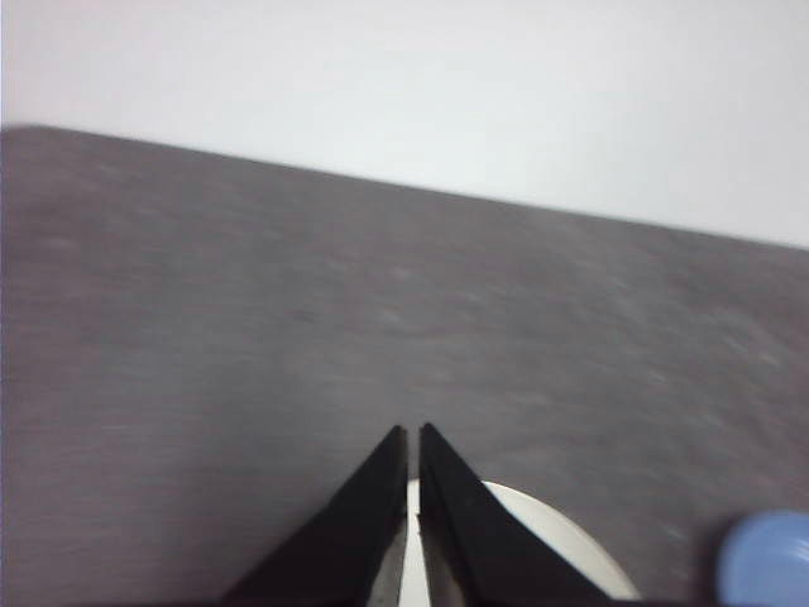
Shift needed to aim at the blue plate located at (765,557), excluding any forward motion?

Right by 24.4 cm, then down by 23.5 cm

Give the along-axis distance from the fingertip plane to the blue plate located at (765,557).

20.9 cm

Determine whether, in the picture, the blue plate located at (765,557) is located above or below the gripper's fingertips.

Below

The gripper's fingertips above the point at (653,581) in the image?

Yes

